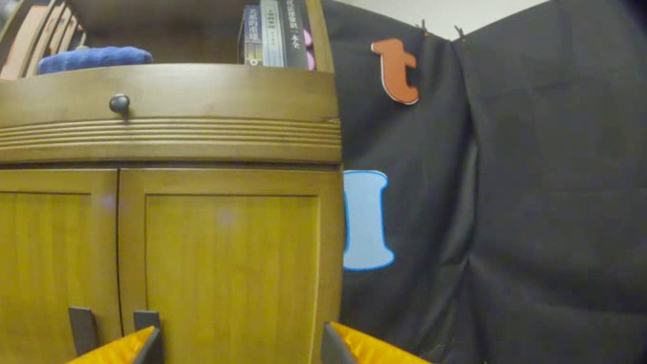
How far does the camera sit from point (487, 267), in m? about 0.890 m
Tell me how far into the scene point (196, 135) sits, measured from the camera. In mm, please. about 336 mm
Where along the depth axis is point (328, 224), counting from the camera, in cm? about 38.1 cm
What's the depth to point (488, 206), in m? about 0.939 m
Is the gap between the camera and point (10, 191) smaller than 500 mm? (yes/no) yes
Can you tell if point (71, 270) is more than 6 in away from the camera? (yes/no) yes
